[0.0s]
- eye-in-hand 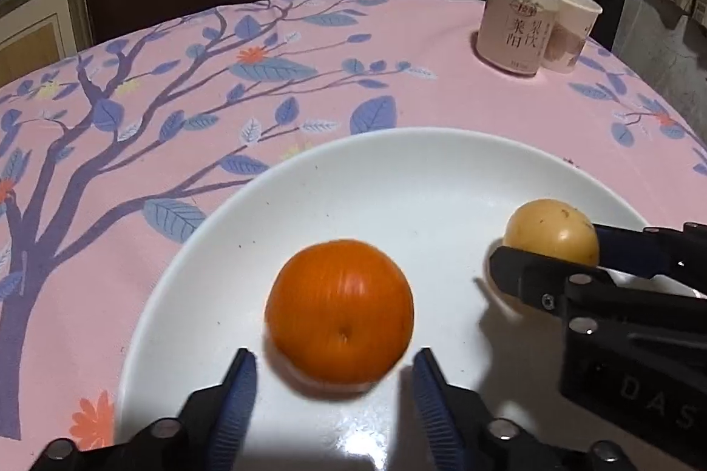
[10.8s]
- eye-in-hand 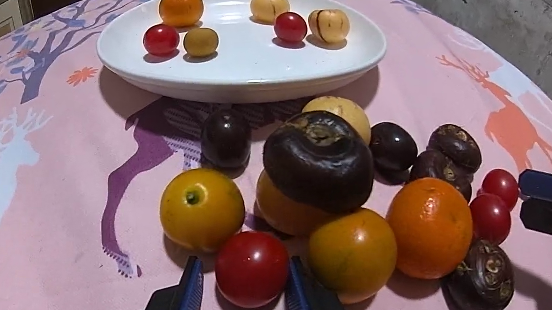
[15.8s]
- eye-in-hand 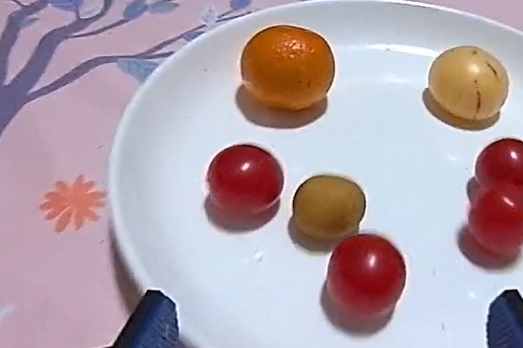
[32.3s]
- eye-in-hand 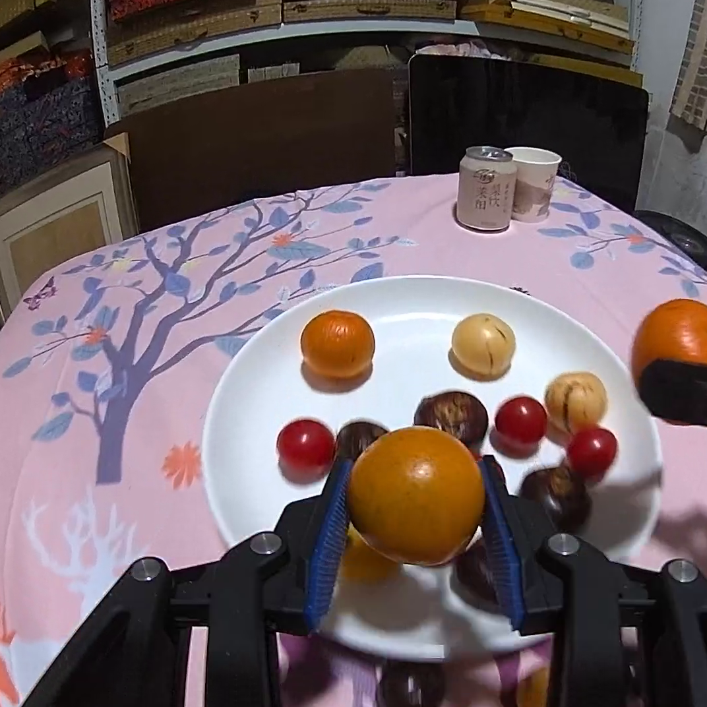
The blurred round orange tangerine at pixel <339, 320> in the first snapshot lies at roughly 9.5 centimeters from the camera.
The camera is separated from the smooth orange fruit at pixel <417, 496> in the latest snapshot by 9.3 centimeters.
